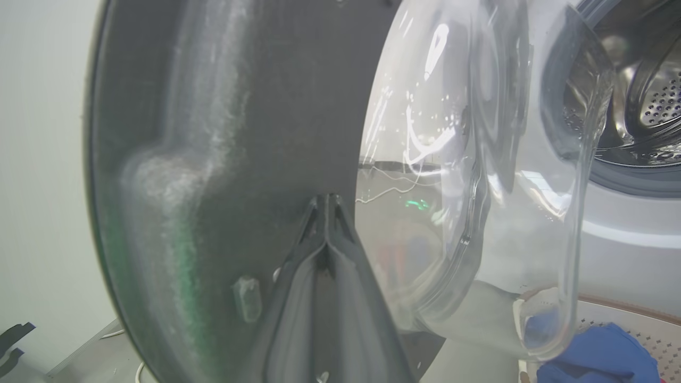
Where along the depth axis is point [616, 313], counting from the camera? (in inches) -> roughly 15.8 in
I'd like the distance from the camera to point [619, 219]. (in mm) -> roughly 405 mm
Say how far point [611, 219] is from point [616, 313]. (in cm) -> roughly 15.6 cm
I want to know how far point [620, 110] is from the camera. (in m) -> roughly 0.362 m
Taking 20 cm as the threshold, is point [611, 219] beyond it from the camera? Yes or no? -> yes
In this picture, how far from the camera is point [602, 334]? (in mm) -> roughly 401 mm
